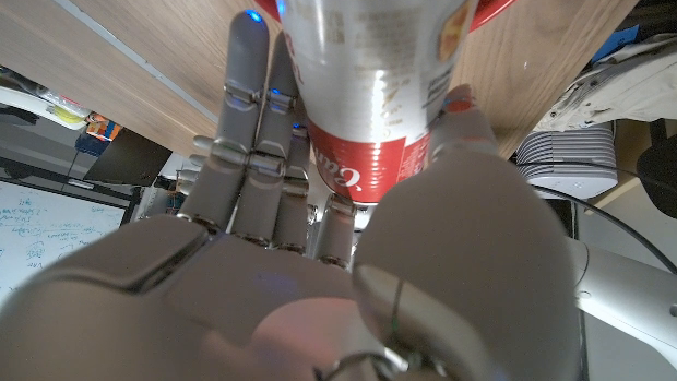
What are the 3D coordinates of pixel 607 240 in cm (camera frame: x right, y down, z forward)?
(148.2, 25.7, 134.7)

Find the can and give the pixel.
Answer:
[367,91]

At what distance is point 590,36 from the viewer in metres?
0.187

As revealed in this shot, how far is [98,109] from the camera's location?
0.447m

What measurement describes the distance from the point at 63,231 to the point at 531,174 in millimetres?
2585

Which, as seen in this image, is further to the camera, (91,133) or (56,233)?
(56,233)

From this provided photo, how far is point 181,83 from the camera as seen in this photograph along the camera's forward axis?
0.330 m

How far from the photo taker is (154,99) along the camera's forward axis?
381 mm

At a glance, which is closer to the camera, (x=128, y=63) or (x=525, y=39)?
(x=525, y=39)

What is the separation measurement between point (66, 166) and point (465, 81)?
237.7 cm

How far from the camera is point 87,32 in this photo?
0.877 ft

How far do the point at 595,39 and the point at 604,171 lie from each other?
122.6 cm

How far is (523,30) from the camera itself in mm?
190

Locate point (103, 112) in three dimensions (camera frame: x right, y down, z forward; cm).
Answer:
(-44.9, -13.6, 45.8)

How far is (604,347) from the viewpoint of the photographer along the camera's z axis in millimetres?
1377

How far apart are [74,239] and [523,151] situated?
2602 millimetres

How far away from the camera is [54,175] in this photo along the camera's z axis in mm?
1417

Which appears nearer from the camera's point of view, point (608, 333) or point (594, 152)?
point (594, 152)
